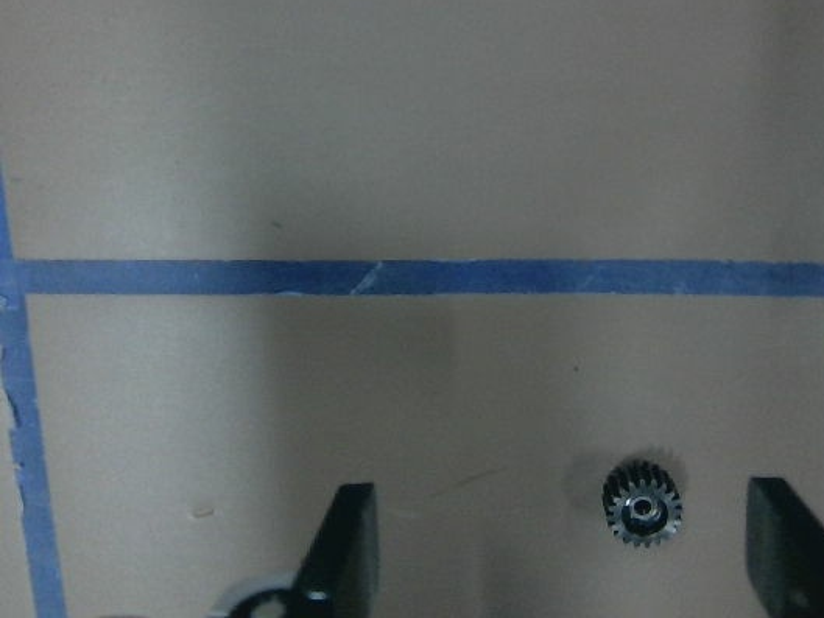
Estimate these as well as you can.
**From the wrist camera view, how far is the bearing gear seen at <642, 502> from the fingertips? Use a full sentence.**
The Euclidean distance from the gripper fingertips to the bearing gear seen at <642, 502> is 0.041m.

